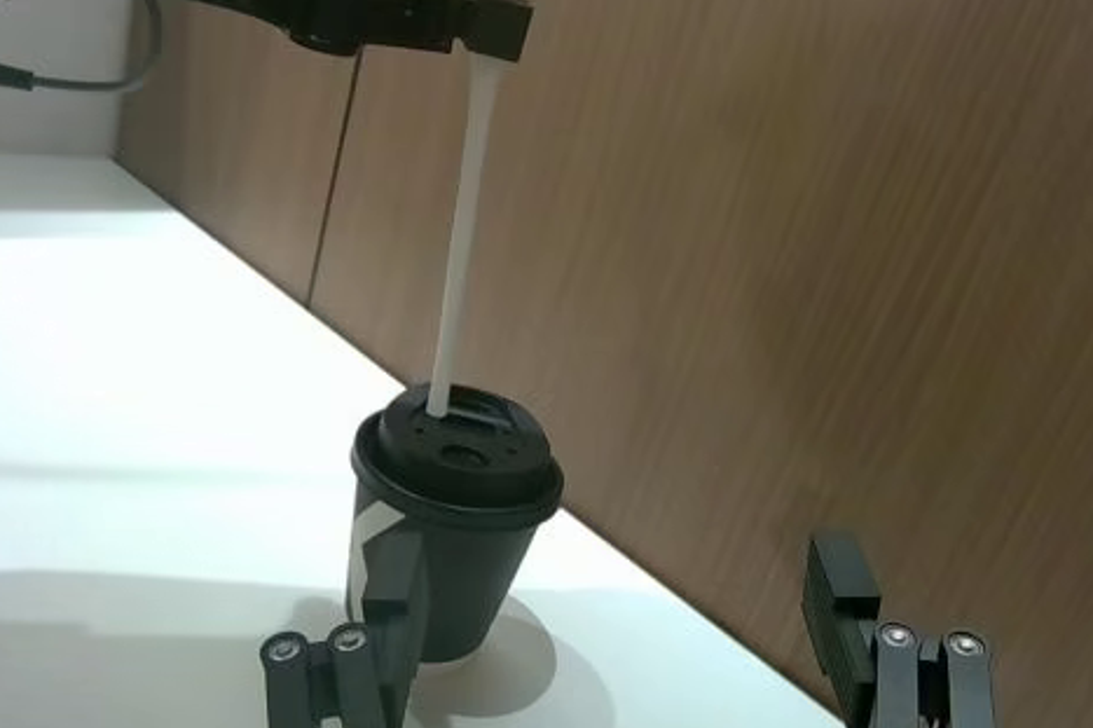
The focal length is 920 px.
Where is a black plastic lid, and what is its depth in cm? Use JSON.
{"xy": [478, 469], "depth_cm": 36.0}
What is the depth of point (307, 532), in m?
0.473
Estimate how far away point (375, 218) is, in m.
0.666
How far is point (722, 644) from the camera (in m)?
0.492
